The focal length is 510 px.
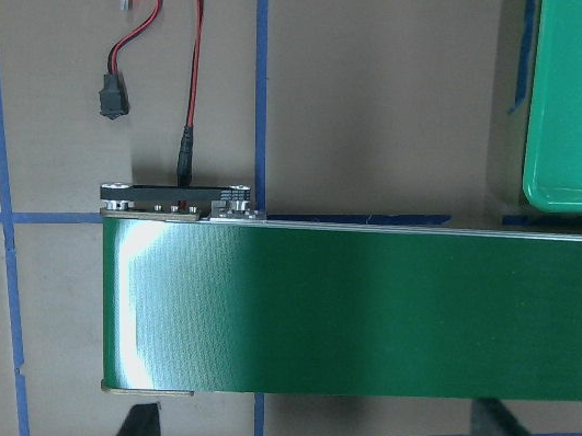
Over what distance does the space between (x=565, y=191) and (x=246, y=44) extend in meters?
0.336

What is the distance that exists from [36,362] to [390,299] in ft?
1.161

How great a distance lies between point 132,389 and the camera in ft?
1.413

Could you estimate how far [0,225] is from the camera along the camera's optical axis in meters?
0.473

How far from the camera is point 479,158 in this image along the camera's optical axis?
1.637 ft

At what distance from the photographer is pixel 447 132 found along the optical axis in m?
0.493

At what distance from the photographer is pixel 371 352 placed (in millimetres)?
443

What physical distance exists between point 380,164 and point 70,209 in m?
0.299

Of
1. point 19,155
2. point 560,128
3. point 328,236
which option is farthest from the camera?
point 560,128

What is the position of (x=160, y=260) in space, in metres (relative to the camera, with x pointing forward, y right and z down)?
(0.416, -0.108, 0.035)

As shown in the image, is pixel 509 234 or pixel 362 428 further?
pixel 362 428

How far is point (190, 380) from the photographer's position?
1.421 ft

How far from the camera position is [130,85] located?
46.1cm

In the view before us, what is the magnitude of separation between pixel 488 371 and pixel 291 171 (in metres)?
0.254

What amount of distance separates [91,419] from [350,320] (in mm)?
293

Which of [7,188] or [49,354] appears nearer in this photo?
[7,188]

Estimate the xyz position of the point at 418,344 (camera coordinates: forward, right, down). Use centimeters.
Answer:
(44.5, 11.1, 11.0)

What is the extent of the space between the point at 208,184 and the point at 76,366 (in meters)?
0.230

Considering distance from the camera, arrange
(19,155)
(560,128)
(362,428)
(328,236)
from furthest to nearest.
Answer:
(362,428) → (560,128) → (19,155) → (328,236)

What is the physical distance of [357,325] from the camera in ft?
1.438

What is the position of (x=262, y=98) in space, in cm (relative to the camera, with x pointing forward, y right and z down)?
(47.3, -2.7, -11.1)

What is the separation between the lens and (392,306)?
0.438 metres

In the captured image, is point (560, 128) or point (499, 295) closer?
point (499, 295)
